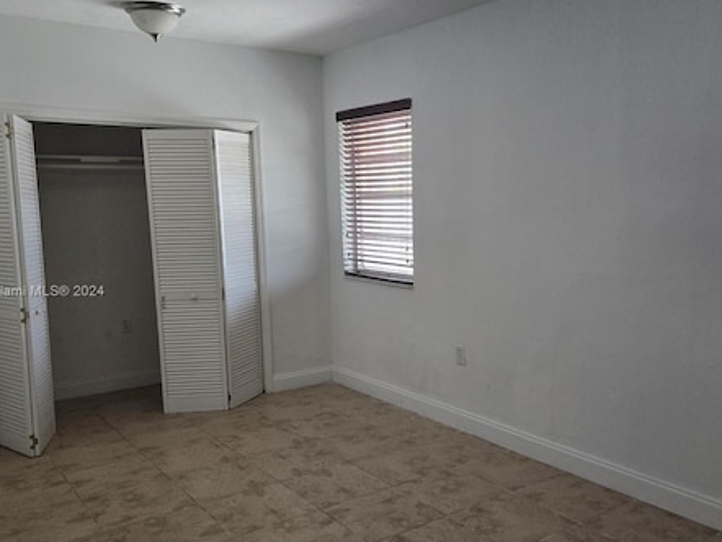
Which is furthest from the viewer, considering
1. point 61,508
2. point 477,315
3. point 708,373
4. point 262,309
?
point 262,309

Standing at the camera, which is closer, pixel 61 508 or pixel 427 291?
pixel 61 508

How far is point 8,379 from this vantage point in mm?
4181

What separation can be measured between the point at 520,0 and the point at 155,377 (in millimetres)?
4109

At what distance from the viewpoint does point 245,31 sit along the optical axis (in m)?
4.54

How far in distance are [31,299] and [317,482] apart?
205cm

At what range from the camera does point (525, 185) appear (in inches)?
143

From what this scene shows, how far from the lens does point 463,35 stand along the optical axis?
157 inches

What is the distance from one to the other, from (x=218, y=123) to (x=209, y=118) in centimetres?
6

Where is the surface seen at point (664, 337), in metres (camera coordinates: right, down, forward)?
(1.39, 0.30, 2.97)

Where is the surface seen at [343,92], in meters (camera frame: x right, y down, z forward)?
(-0.12, -1.34, 5.11)

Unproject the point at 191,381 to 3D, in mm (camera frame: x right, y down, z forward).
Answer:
(-1185, 782, 4832)

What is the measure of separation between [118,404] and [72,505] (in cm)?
179

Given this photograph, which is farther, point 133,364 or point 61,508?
point 133,364

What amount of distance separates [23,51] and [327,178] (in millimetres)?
2169

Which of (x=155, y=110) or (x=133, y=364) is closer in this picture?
(x=155, y=110)

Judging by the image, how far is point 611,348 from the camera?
126 inches

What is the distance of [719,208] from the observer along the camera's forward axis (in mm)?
2718

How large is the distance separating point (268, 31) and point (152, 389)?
9.64 ft

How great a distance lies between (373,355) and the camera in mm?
5043

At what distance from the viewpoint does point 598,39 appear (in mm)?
3194

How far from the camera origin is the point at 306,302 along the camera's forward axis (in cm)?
538

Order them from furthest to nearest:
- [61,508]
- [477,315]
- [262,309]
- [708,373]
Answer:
[262,309]
[477,315]
[61,508]
[708,373]
